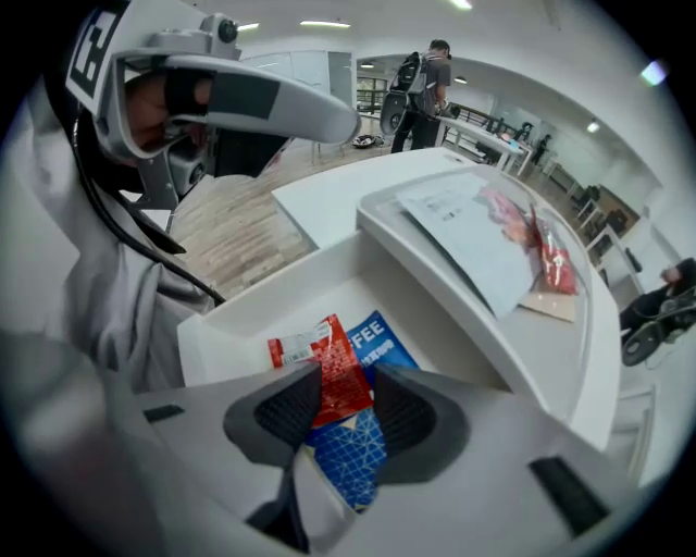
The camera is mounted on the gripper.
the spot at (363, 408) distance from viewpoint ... 9 cm
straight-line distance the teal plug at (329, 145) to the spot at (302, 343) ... no teal plug visible
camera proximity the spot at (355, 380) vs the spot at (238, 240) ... the spot at (355, 380)
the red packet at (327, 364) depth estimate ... 10 cm
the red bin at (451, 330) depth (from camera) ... no red bin visible
